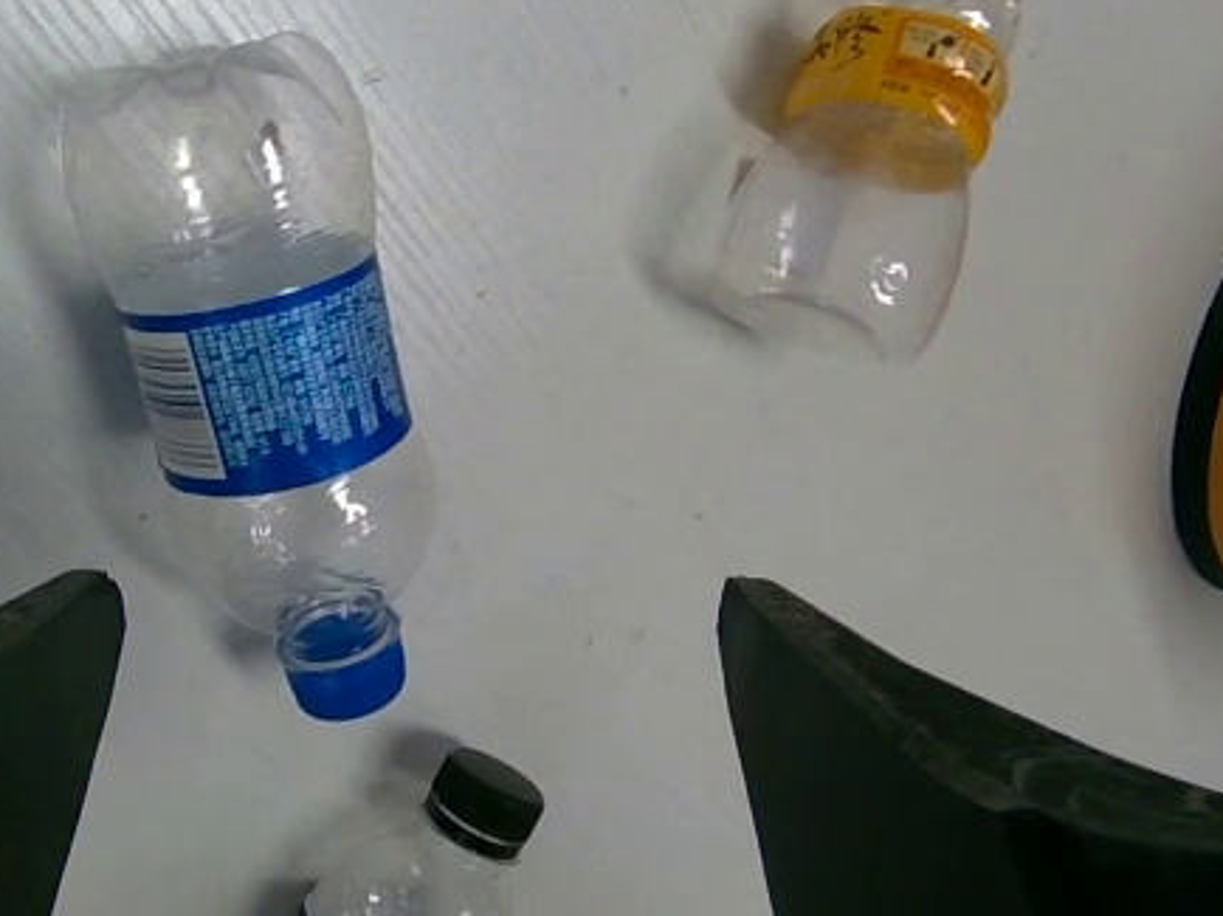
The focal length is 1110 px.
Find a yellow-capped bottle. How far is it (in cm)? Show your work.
Location: (843, 246)
Endpoints: (805, 58), (995, 112)
Apparent size = sqrt((995 - 805)^2 + (112 - 58)^2) = 198 px
True size: about 5.2 cm
Depth = focal length * true size / apparent size = 1110 * 5.2 / 198 = 29.2 cm
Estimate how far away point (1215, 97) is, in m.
0.428
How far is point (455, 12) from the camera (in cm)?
27.7
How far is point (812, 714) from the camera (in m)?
0.111
